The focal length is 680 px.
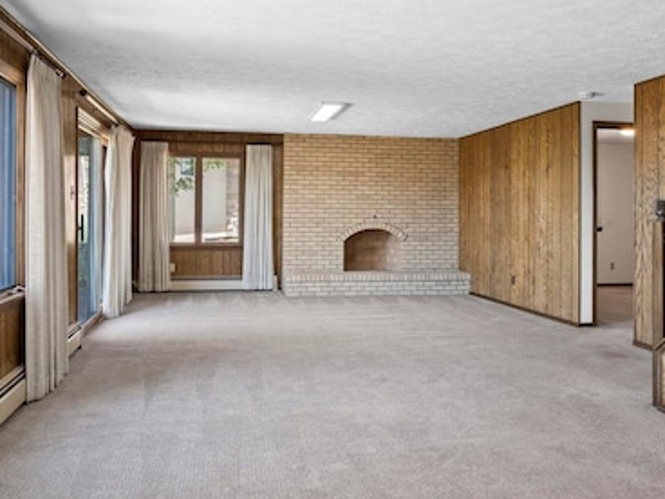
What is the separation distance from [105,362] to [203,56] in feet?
8.44

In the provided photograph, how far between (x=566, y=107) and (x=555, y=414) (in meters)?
4.19

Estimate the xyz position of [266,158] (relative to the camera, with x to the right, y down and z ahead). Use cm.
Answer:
(-100, -140, 1031)

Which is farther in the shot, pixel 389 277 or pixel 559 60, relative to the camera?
pixel 389 277

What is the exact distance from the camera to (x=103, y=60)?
5217 millimetres

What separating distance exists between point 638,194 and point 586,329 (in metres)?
1.54

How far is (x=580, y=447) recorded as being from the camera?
3510 millimetres

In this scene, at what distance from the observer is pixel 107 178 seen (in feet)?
26.1

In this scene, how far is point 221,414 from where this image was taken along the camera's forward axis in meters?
4.14

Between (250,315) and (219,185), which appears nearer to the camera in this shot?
(250,315)

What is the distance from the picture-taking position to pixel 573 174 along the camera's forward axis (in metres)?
7.10

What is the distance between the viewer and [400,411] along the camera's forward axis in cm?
418

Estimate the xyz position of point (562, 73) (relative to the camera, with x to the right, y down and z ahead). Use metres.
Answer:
(1.93, -1.47, 5.49)

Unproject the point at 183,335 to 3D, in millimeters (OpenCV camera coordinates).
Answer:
(-1454, 832, 6752)

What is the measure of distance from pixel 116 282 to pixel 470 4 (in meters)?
5.69

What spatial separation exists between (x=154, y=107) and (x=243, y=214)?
309cm

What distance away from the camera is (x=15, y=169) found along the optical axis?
15.2 feet

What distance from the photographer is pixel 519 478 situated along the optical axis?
10.3 ft

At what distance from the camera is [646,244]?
6.01 metres

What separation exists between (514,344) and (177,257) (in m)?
5.96

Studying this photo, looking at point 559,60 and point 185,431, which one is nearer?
point 185,431

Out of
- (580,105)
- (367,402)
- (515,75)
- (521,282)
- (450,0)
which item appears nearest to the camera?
(450,0)

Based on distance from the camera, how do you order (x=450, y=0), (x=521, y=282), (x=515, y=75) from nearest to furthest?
(x=450, y=0) < (x=515, y=75) < (x=521, y=282)
